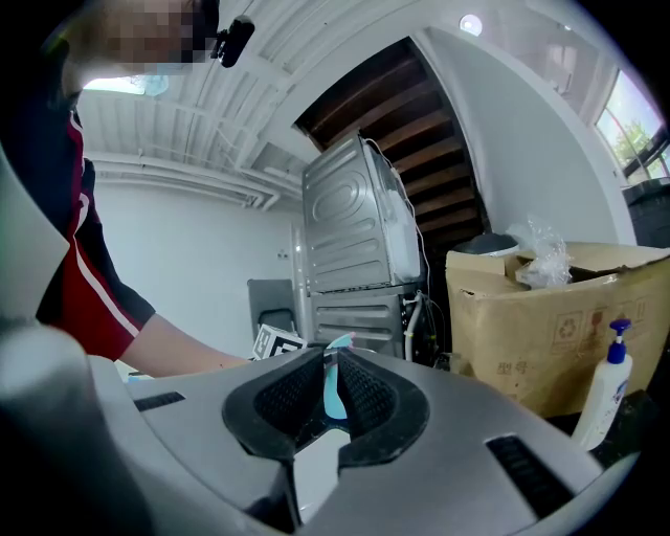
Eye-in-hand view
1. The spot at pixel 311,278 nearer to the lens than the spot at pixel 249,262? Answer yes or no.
Yes
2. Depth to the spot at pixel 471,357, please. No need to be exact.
210 millimeters
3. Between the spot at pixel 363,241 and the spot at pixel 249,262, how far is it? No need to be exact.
1902 millimeters
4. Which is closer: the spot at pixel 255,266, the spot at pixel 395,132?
The spot at pixel 395,132
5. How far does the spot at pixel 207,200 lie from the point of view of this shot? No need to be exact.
1717 millimeters
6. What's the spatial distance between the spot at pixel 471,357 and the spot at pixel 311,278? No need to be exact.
774 millimeters
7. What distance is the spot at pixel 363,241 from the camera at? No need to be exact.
673 millimeters
